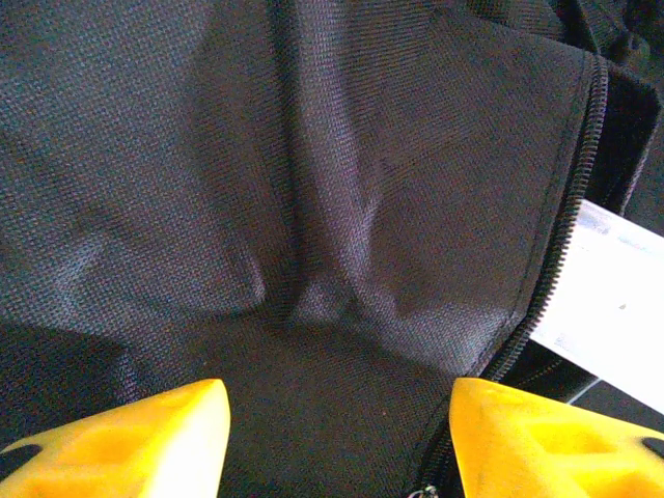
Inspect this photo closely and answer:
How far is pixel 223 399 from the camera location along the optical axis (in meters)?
0.091

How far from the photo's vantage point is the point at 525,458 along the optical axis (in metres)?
0.060

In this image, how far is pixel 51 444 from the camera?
65 millimetres

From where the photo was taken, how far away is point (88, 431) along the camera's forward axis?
0.069 metres

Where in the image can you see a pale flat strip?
(613, 302)

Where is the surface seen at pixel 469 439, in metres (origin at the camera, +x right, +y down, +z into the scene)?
(0.028, 0.039, 0.083)

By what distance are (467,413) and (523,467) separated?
0.024 m

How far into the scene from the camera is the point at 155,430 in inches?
2.72

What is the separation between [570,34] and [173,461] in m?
0.192

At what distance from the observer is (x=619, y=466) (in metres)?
0.058

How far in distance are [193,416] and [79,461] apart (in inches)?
0.73

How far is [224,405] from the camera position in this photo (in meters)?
0.092

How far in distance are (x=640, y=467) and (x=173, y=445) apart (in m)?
0.070

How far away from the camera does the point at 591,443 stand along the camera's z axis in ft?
0.218

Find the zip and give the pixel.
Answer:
(565, 208)

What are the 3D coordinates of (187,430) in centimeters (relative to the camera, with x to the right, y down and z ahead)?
(-2.6, 3.2, 7.1)
